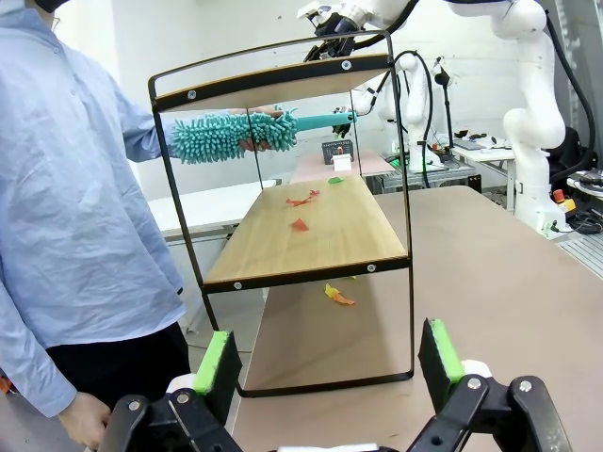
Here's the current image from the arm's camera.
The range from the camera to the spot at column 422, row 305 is 50 centimetres.
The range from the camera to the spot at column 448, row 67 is 304 centimetres.
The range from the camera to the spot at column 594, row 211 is 90 centimetres.
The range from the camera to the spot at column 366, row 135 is 304 centimetres.
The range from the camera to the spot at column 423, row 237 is 72 centimetres.
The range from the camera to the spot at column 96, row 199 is 42 centimetres.
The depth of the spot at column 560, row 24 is 201 centimetres.
